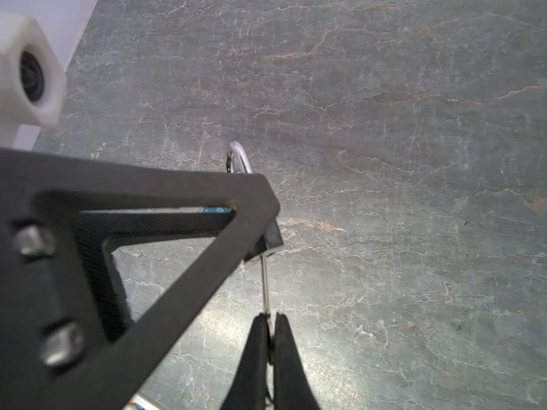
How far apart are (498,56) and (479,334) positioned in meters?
0.331

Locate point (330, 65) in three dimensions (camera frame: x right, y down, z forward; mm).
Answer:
(86, -201, 347)

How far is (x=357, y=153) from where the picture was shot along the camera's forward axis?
32.2 centimetres

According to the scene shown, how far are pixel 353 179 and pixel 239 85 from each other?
0.231m

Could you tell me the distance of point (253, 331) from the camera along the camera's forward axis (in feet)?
0.271

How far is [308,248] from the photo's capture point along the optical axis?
31.7cm

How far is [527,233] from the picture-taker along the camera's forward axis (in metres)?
0.276

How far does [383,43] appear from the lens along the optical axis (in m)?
0.337

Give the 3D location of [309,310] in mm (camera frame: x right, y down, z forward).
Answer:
(47, 128, 307)

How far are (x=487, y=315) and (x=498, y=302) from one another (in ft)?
0.063

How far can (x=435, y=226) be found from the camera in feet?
0.963

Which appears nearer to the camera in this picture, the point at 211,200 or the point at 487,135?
the point at 211,200

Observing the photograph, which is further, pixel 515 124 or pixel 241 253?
pixel 515 124

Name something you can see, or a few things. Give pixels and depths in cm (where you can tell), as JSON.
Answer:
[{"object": "padlock", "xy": [271, 236], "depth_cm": 8.5}, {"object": "key", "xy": [265, 284]}]

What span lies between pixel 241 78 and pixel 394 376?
1.451 ft

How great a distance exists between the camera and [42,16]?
1.368 feet

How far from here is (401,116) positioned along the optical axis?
1.045 feet

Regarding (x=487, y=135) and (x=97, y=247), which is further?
(x=487, y=135)
